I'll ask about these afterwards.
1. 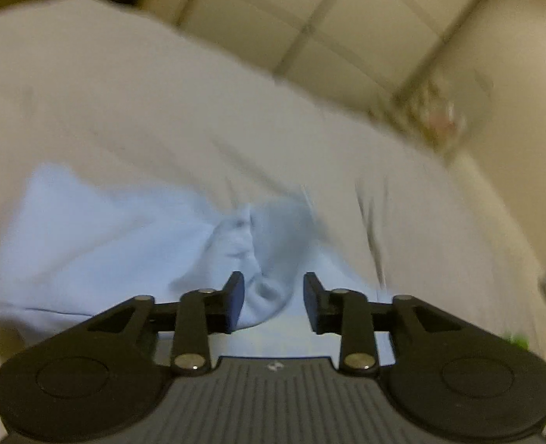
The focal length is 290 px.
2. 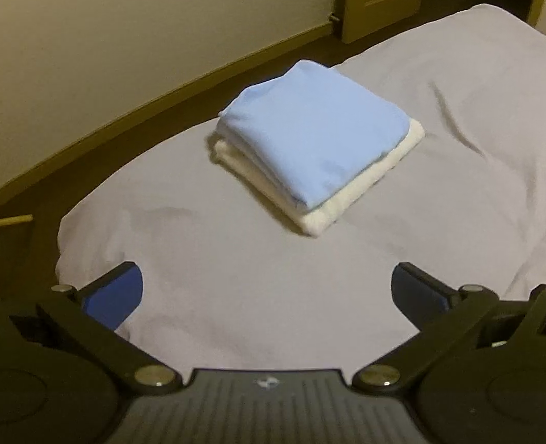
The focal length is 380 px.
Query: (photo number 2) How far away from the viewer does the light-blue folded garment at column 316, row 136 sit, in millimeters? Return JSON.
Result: {"result_mm": 583}
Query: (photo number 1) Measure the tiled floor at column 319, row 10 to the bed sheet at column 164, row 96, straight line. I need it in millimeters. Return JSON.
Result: {"result_mm": 1503}
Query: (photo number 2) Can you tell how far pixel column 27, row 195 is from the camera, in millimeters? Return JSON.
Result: {"result_mm": 1364}
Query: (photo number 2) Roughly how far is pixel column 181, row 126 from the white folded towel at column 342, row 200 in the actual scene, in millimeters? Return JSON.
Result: {"result_mm": 1137}
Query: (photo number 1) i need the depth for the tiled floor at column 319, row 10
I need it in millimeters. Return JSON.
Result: {"result_mm": 1448}
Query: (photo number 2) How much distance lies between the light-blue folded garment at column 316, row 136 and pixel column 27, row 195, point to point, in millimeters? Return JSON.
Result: {"result_mm": 1334}
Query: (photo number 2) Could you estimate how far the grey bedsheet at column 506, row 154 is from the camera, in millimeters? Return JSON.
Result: {"result_mm": 677}
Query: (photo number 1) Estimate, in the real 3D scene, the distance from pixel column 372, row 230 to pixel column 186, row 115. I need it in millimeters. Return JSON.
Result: {"result_mm": 448}
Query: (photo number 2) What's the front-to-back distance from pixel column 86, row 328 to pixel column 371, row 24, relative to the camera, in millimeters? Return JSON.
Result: {"result_mm": 1790}
